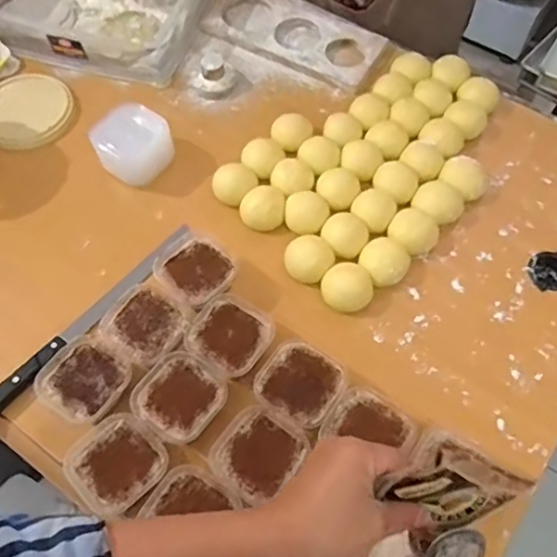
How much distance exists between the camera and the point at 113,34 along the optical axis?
2.730 feet

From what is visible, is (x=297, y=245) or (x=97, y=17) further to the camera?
(x=97, y=17)

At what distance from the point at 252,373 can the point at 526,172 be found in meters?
0.447

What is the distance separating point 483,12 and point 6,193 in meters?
1.518

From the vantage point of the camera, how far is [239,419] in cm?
54.6

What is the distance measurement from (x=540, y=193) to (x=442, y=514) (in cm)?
48.0

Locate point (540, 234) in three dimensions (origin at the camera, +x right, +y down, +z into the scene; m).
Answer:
(0.316, -0.053, 0.696)

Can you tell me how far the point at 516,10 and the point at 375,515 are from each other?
5.823ft

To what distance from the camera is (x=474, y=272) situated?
2.197 ft

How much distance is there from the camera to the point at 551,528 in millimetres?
1397

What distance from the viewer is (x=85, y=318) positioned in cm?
64.9

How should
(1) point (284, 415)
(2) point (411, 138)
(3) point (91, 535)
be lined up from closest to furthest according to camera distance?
(3) point (91, 535) → (1) point (284, 415) → (2) point (411, 138)

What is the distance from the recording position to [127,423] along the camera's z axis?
546 mm

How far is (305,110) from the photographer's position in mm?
779

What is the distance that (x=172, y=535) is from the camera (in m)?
0.334

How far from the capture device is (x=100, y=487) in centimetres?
52.0

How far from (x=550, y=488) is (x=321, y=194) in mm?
1160

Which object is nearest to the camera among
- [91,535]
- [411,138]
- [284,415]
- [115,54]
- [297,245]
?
[91,535]

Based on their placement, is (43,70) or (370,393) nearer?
(370,393)

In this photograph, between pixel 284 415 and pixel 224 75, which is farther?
pixel 224 75

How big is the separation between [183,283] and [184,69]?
1.227 ft

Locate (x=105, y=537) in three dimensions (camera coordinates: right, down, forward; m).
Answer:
(-0.097, 0.145, 0.321)

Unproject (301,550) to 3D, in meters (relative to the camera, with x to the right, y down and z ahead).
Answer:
(0.014, 0.161, 0.338)
